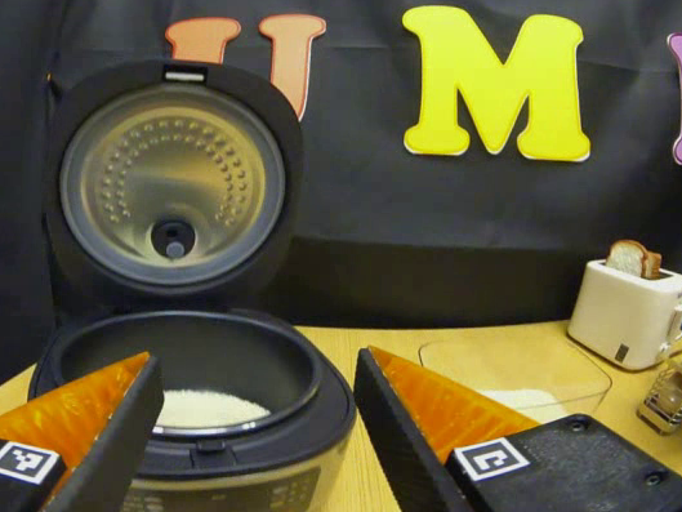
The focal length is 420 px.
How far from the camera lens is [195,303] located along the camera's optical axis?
1.160 ft

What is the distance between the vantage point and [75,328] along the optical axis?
0.880ft

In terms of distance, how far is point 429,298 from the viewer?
70.2 cm

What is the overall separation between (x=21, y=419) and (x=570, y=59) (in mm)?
797

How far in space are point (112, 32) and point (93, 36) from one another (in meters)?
0.046

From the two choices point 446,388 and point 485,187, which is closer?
point 446,388

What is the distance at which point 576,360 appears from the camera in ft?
1.822

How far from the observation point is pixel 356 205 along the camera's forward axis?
0.654m

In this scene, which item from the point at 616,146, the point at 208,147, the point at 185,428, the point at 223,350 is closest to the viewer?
the point at 185,428

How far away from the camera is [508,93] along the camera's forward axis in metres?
0.585

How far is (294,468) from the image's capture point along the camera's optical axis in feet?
0.619

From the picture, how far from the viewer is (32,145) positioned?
1.999 feet

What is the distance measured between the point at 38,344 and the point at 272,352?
27.35 inches

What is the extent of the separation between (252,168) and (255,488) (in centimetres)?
26.4

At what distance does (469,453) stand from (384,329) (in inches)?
26.20

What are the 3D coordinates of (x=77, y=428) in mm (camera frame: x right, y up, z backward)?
(-66, -57, -85)

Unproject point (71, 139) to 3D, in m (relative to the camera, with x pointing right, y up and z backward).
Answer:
(-0.192, 0.089, -0.235)

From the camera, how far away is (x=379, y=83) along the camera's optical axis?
2.027ft

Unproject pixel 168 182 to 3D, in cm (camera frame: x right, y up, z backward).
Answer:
(-13.7, 6.4, -29.9)

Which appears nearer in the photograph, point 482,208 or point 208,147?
point 208,147

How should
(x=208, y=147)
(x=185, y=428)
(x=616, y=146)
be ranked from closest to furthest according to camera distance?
(x=185, y=428), (x=208, y=147), (x=616, y=146)

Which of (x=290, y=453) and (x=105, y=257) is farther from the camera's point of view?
(x=105, y=257)

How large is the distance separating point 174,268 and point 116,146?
13.2cm
